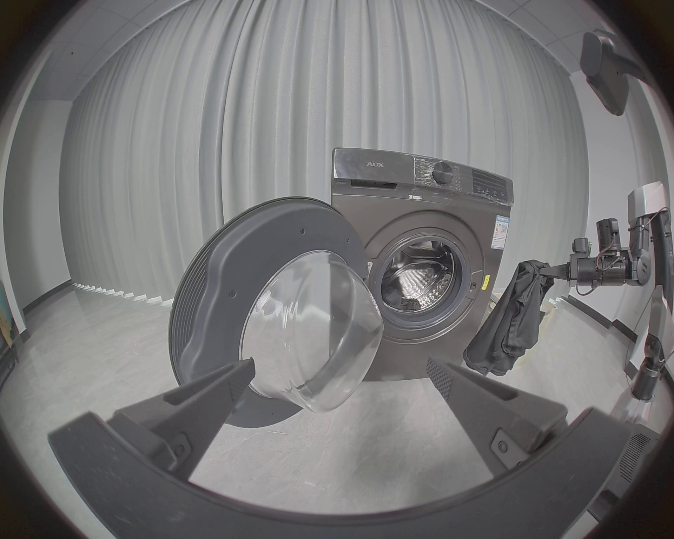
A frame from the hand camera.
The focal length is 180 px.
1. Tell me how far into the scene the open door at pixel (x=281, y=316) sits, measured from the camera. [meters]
0.232 m
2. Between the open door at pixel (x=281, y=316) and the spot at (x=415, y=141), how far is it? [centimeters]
114.6 cm
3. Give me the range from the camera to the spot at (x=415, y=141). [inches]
34.2 in
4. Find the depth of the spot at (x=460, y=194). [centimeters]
43.4 cm
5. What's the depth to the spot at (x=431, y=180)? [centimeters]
42.7 cm
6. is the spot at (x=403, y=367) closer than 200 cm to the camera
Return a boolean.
true
